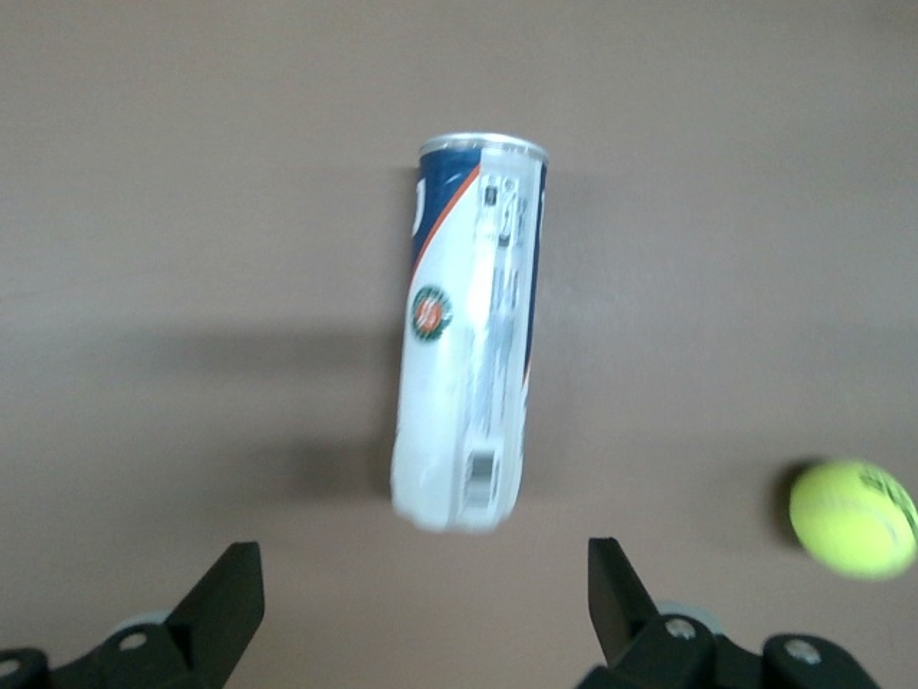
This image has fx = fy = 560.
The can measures 7.0 cm across.
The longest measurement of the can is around 20.7 cm.
